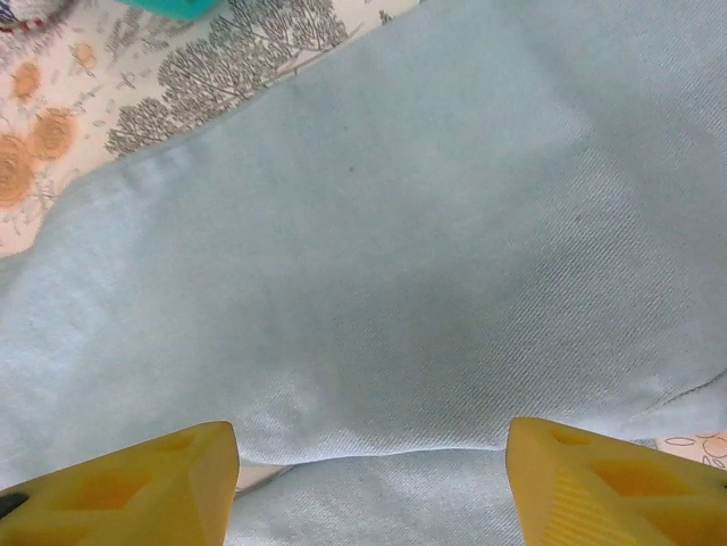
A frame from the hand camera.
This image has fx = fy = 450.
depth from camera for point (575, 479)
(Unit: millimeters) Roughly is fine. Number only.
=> 67
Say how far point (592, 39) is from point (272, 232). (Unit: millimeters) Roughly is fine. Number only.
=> 173
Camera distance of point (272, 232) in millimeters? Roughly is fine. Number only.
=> 231
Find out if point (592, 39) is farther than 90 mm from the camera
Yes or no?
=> Yes
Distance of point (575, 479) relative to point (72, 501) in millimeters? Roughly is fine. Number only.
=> 75
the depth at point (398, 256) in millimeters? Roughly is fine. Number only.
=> 215
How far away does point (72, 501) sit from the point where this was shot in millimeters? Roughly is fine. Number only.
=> 65
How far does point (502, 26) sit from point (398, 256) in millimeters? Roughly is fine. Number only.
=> 115
